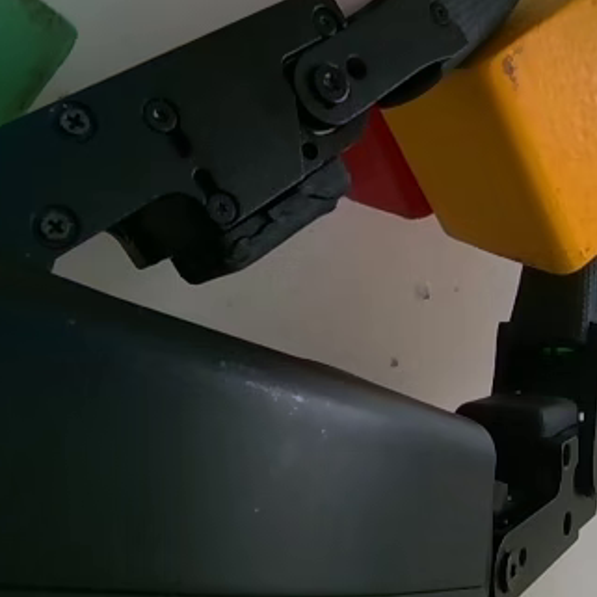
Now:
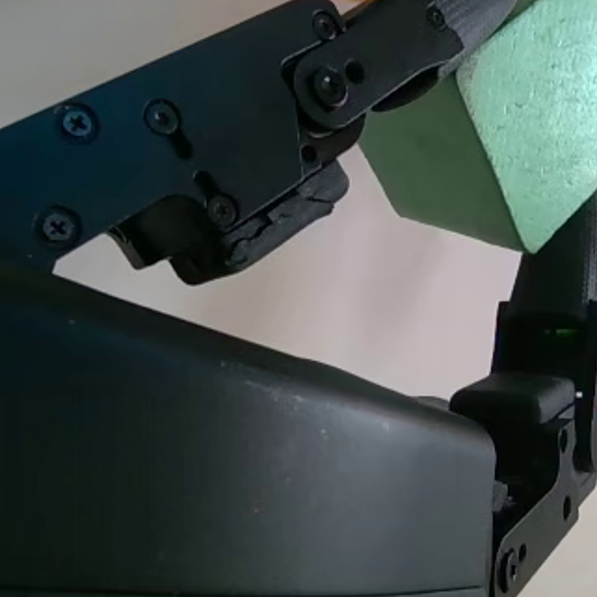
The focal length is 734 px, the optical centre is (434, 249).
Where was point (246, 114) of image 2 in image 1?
on the gripper
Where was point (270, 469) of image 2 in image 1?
on the gripper
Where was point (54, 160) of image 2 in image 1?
on the gripper
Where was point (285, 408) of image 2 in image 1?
on the gripper
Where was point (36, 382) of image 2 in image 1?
on the gripper
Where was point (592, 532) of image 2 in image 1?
out of view
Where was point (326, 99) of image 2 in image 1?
on the gripper
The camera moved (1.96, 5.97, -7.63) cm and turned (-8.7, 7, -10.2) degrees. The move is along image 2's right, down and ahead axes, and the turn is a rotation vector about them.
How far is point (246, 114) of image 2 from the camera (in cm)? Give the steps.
Match in image 1: it moves with the camera, so can't triangulate
Estimated depth ~ 8.5 cm
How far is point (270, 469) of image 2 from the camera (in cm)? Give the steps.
Match in image 1: it moves with the camera, so can't triangulate
Estimated depth ~ 6.6 cm
